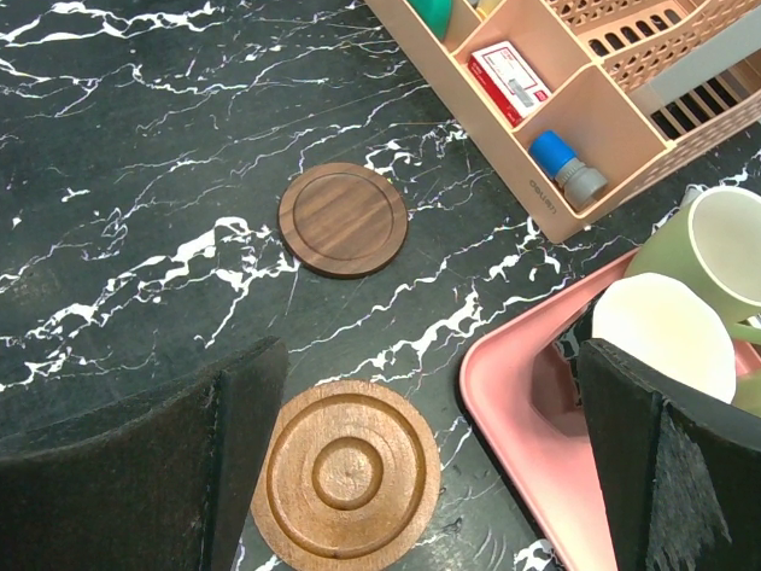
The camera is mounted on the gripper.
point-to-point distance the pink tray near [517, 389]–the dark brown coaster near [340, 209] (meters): 0.175
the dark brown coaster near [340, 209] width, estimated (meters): 0.087
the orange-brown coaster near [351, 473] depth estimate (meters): 0.306
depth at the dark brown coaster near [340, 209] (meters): 0.368
